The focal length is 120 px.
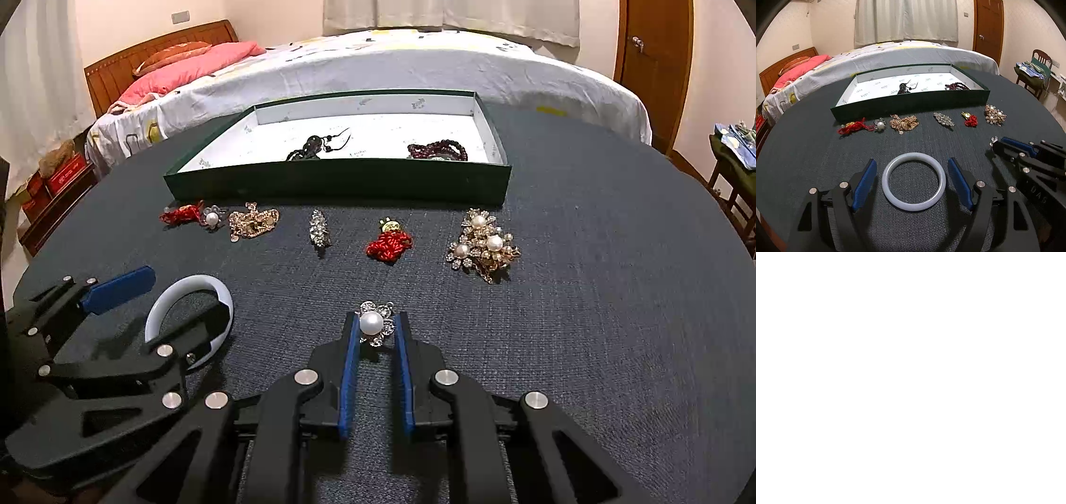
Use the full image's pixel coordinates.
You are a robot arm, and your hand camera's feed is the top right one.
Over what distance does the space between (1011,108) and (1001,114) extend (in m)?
0.110

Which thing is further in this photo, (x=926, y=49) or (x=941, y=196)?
(x=926, y=49)

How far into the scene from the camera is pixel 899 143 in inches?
6.46

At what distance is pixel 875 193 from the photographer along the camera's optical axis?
0.113 metres

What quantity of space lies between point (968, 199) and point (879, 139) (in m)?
0.142

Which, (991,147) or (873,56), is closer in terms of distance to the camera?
(991,147)

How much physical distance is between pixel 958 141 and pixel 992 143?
0.172 feet

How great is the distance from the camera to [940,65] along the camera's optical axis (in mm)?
356

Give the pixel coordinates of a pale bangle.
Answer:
(913, 183)

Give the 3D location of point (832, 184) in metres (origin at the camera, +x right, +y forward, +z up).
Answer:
(-0.103, 0.116, -0.070)

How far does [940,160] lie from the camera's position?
0.142m

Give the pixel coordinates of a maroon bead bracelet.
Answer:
(956, 86)

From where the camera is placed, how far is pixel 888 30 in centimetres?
129.2

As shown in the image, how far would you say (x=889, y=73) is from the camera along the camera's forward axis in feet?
1.141

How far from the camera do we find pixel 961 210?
3.74 inches

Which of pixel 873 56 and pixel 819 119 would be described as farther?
pixel 873 56

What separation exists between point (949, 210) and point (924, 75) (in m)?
0.356

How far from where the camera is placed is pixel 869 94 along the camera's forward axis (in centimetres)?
27.5

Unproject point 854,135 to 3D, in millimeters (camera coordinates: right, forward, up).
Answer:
(-96, 179, -8)
